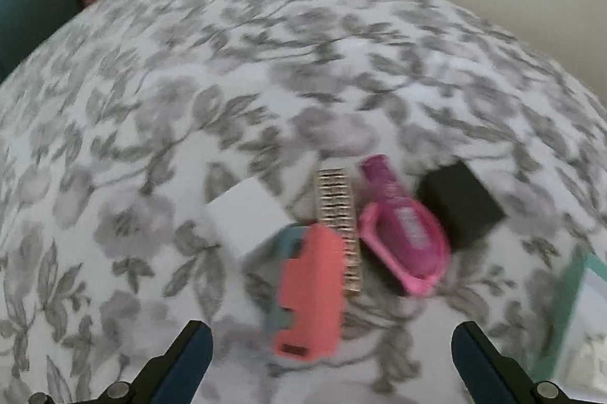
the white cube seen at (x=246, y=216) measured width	1.6 inches
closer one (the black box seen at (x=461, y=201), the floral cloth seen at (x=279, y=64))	The black box
